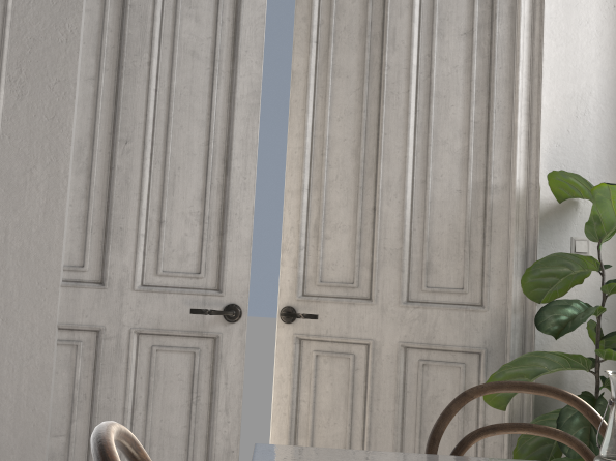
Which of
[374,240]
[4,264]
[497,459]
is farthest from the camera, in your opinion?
[374,240]

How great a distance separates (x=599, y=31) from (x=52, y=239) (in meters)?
2.48

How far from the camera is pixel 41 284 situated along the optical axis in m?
3.80

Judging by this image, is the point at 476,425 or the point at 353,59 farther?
the point at 353,59

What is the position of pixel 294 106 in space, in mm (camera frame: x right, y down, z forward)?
(-64, -581, 4288)

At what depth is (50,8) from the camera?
3.88 metres

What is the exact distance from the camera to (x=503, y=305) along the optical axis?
385cm

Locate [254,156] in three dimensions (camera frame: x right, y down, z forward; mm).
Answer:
(-229, -314, 3879)

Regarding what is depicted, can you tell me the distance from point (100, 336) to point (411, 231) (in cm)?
141

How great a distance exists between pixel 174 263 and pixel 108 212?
36 cm

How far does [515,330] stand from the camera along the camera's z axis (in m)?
3.82

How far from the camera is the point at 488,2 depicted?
401cm

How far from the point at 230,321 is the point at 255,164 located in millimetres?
668

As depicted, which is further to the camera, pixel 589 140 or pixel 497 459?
pixel 589 140

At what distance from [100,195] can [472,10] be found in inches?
71.2

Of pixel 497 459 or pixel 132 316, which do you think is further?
pixel 132 316

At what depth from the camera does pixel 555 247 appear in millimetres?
3859

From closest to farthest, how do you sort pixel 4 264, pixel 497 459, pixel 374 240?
pixel 497 459
pixel 4 264
pixel 374 240

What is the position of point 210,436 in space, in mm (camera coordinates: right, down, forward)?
(-402, 850, 3803)

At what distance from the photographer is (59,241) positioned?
381 cm

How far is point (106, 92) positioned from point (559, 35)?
76.9 inches

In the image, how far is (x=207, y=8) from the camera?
394 cm

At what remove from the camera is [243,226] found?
12.6ft
